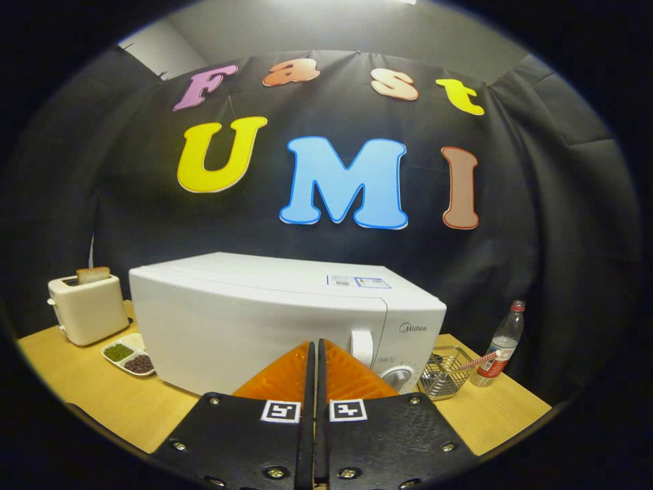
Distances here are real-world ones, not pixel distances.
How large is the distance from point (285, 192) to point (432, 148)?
18.67 inches

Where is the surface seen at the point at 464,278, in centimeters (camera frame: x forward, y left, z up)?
(57.7, -42.1, -10.9)

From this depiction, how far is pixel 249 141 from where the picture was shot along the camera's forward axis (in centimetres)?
57.8

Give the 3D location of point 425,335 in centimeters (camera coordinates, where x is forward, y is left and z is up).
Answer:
(20.3, -10.7, -11.0)

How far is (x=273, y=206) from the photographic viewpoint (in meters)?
0.572

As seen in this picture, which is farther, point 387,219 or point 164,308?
point 387,219

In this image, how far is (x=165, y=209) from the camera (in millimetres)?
572

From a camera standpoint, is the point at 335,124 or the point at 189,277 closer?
the point at 189,277

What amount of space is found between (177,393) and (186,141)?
0.816 metres

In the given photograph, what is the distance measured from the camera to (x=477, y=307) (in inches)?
22.62

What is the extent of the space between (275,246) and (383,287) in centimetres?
36.9

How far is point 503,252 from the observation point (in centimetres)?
56.8

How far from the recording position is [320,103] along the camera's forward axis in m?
0.583

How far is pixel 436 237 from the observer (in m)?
0.575

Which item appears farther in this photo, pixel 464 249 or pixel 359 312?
pixel 464 249

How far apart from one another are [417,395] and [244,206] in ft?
1.979

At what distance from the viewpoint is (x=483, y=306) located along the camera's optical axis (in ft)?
1.881
